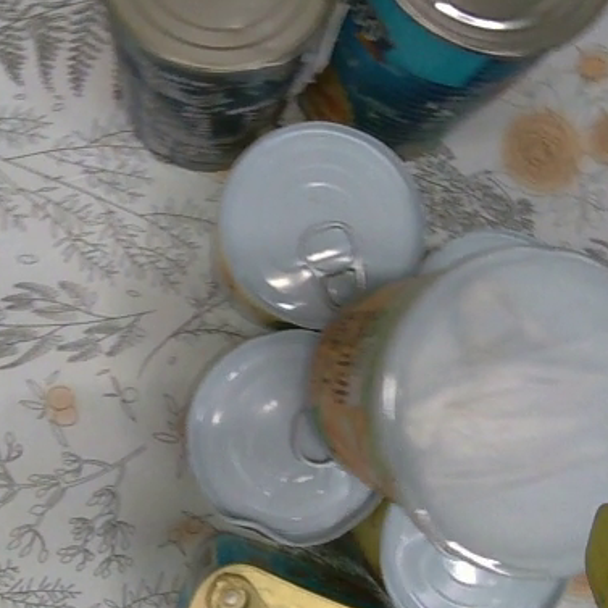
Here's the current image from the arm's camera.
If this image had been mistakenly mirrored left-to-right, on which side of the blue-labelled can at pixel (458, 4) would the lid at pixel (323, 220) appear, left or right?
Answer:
Right
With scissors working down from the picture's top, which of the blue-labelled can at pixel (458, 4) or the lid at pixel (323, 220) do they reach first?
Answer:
The blue-labelled can
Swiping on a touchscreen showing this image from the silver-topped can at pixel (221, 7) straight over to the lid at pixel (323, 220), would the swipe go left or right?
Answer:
Right
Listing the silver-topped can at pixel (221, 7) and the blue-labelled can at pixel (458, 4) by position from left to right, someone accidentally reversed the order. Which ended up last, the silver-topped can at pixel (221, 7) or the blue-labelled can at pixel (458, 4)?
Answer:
The silver-topped can
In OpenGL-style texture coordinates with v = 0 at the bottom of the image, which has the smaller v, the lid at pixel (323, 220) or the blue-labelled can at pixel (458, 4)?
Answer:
The lid
